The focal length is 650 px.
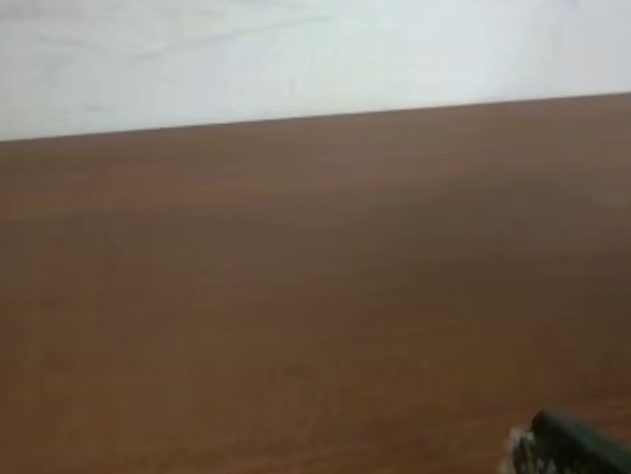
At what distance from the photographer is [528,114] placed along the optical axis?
0.651 m

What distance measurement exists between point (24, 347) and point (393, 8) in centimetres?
43.8

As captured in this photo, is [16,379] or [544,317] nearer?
[16,379]

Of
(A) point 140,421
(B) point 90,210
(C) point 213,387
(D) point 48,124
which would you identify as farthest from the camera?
(D) point 48,124

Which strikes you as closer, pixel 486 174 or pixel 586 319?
pixel 586 319

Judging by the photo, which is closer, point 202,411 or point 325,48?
point 202,411

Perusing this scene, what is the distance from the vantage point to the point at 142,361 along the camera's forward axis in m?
0.342

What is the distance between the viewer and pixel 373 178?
52.9 centimetres

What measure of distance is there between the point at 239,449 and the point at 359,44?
0.423m

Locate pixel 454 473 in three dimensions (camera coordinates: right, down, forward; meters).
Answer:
(0.060, 0.103, 0.297)

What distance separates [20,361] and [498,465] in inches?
9.61

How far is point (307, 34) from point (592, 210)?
280 mm

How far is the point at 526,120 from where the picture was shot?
2.103 ft

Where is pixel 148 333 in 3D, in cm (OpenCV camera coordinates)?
(-9.5, 5.5, 36.1)

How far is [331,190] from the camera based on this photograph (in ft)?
1.676

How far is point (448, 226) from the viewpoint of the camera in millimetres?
474

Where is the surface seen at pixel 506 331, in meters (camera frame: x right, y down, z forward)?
(0.105, 0.052, 0.380)

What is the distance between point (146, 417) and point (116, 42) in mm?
369

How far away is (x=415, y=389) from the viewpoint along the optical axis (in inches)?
13.33

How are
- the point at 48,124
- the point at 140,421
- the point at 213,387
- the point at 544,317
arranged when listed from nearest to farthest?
the point at 140,421 < the point at 213,387 < the point at 544,317 < the point at 48,124

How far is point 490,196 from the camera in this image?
0.513 m

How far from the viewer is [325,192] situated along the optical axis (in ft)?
1.665

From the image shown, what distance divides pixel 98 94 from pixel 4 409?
1.140ft
